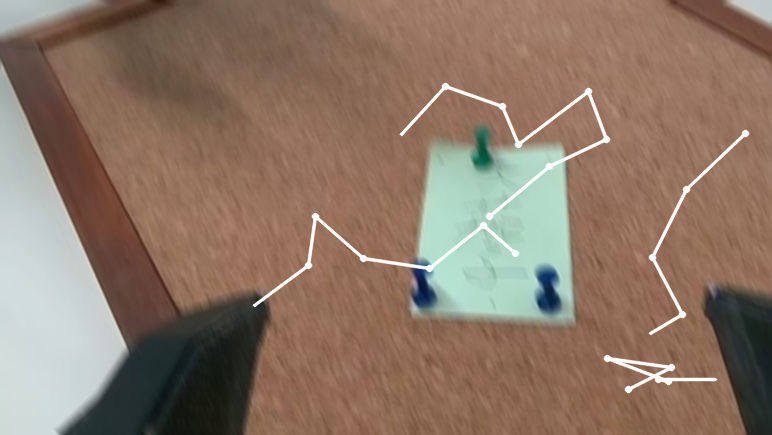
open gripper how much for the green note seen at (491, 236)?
Around 50 mm, I'd say.

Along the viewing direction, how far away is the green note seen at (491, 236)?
It's roughly 216 mm from the lens.

